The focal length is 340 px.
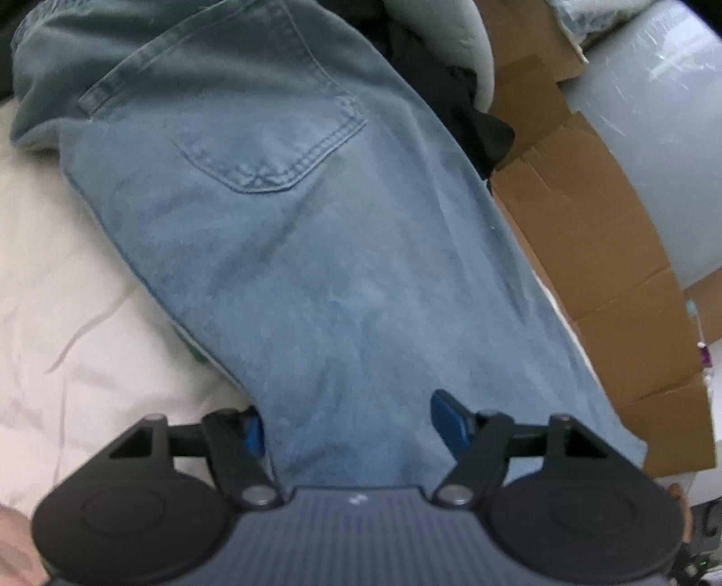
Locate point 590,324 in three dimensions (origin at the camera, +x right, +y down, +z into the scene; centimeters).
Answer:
(40.9, 2.9, 50.0)

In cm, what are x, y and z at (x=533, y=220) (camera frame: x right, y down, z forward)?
(31.6, -16.2, 54.3)

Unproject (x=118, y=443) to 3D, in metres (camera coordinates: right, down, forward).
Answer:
(-0.066, 0.037, 0.068)

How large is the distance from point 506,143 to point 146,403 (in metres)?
0.40

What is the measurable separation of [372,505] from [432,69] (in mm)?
374

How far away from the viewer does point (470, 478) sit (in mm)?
64

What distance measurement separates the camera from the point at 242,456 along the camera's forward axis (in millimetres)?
73

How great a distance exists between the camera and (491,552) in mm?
41

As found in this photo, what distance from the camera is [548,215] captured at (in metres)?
0.52

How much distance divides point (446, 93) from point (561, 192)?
333 mm

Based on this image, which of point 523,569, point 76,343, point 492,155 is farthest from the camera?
point 492,155

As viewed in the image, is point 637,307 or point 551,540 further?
point 637,307

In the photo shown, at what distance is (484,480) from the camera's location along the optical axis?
0.06 meters

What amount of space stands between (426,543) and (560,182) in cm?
61.8

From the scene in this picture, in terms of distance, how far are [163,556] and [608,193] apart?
25.35 inches

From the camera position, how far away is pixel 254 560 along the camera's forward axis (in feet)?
0.13

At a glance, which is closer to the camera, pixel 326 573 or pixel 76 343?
pixel 326 573

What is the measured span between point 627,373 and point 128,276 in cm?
68.3

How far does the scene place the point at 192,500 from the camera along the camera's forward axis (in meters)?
0.05

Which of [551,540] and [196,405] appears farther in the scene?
[196,405]

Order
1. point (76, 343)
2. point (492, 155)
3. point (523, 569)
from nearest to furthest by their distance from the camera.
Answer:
point (523, 569) → point (76, 343) → point (492, 155)

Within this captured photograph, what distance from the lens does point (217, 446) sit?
0.08 m

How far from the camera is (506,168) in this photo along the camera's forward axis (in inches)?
21.71
